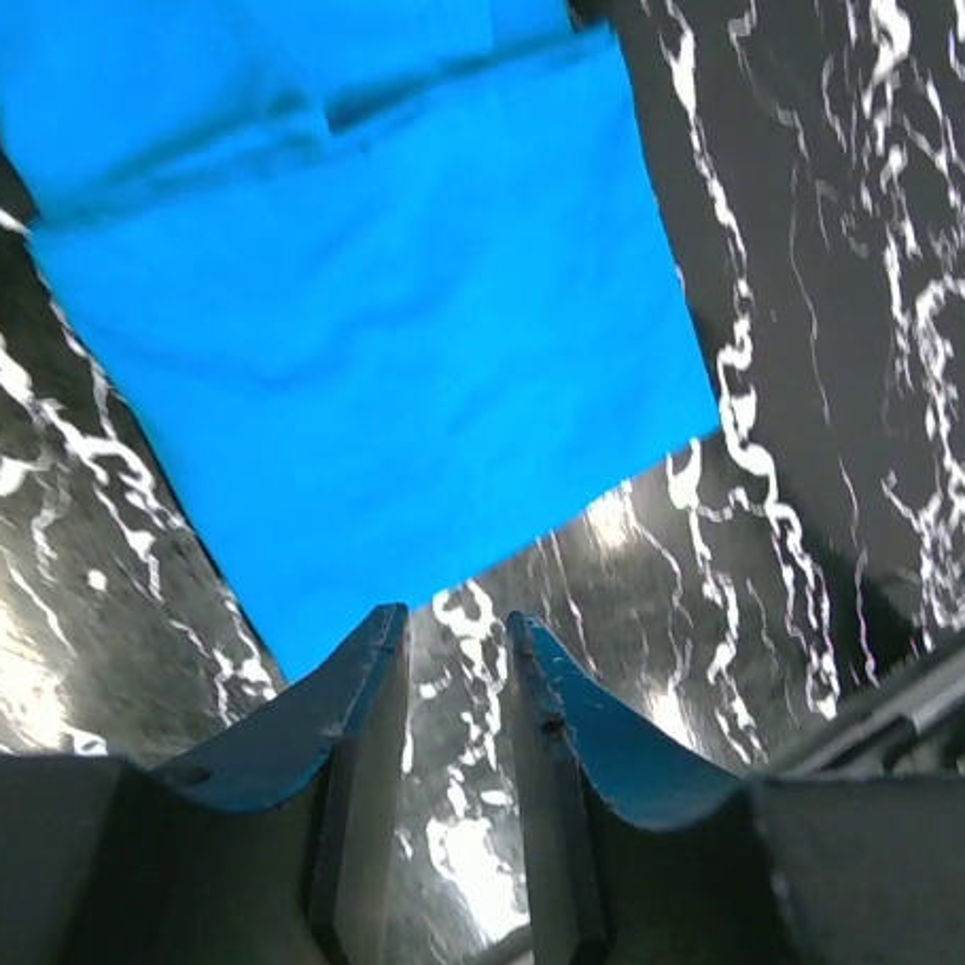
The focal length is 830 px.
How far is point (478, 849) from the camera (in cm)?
40.3
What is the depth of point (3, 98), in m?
0.26
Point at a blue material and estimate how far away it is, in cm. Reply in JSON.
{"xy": [348, 234], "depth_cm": 29.8}
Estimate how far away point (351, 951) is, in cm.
9.1
